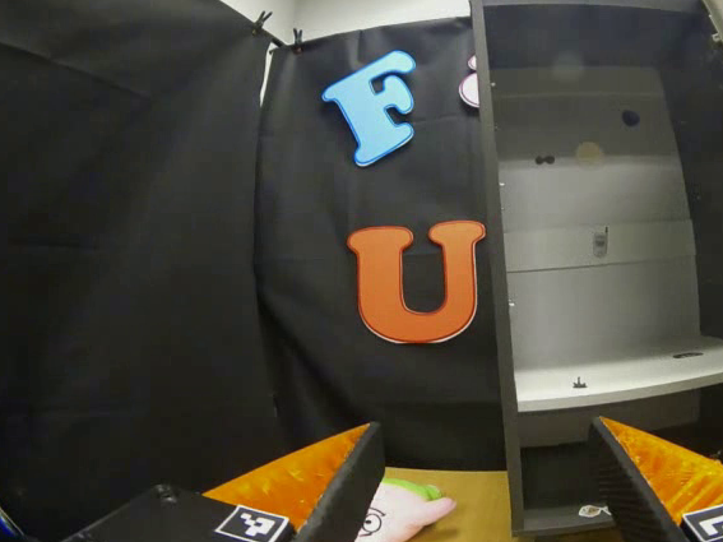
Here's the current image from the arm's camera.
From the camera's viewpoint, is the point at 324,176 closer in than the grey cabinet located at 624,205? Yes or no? no
